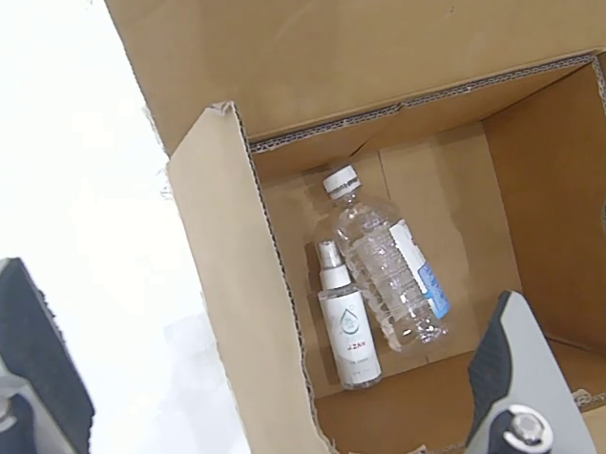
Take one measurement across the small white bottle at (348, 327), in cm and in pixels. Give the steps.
True size ~ 14.0 cm
Opposite edges: (325, 239), (364, 387)
Apparent size = sqrt((364 - 325)**2 + (387 - 239)**2) = 153 px
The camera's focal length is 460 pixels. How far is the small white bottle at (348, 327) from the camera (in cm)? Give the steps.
Distance from the camera = focal length * true size / apparent size = 460 * 14.0 / 153 = 42.1 cm
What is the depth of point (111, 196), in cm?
43.5
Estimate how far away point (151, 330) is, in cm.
44.5
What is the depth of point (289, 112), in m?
0.274
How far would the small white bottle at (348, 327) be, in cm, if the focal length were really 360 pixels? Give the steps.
Distance from the camera = focal length * true size / apparent size = 360 * 14.0 / 153 = 32.9 cm
